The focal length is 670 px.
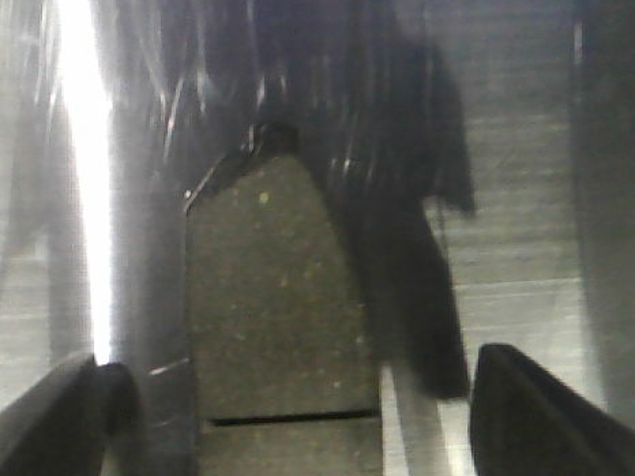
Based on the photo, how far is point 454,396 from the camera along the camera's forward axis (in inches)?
5.47

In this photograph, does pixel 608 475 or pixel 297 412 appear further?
pixel 297 412

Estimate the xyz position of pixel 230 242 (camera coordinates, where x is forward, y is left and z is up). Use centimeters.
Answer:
(11.3, 1.5, -0.1)

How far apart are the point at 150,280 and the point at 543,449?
77 millimetres

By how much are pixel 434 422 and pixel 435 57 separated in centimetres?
7.3

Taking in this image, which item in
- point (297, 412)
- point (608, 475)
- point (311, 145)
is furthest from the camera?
point (311, 145)

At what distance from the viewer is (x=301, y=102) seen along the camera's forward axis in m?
0.130

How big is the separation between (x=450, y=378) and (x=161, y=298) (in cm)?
6.0

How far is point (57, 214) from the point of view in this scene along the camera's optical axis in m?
0.130

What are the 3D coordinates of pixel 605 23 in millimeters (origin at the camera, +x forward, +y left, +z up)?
(137, -57, 43)

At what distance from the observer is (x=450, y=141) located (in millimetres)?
135

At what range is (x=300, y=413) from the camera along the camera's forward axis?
111mm

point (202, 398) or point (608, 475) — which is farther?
point (202, 398)

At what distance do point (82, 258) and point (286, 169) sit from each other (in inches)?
1.98

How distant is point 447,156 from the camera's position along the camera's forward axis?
135mm

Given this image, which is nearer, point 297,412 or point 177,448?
point 297,412

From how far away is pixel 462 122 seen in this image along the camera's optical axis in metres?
0.135

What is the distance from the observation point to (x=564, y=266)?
0.141 metres

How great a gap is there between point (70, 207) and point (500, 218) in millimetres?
86

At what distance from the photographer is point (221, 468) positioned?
0.112 m

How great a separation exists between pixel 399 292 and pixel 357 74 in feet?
0.145

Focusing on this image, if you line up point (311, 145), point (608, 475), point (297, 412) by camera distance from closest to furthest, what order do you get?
point (608, 475)
point (297, 412)
point (311, 145)

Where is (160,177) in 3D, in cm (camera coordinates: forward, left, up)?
(13.0, 3.1, 1.2)
